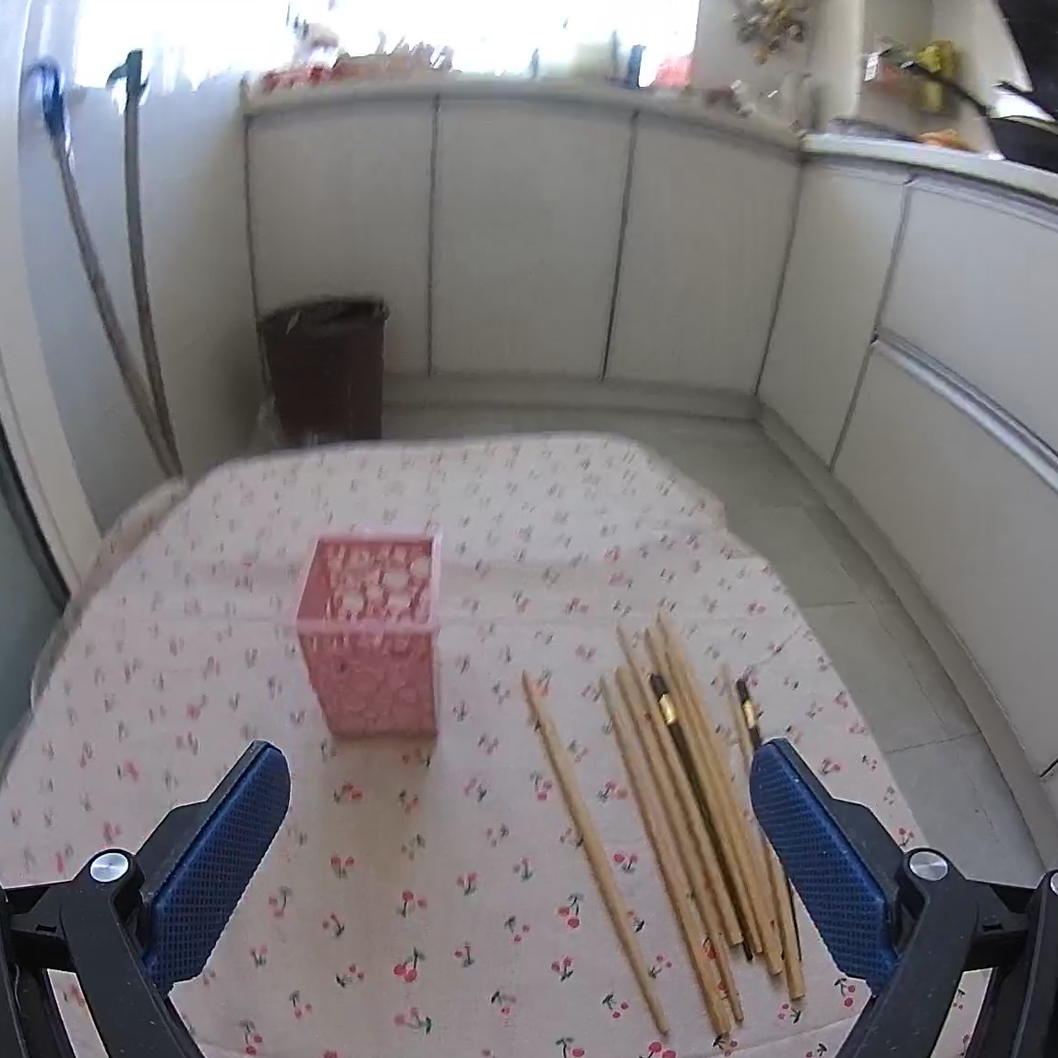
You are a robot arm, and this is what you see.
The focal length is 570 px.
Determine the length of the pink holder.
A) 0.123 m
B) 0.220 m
A
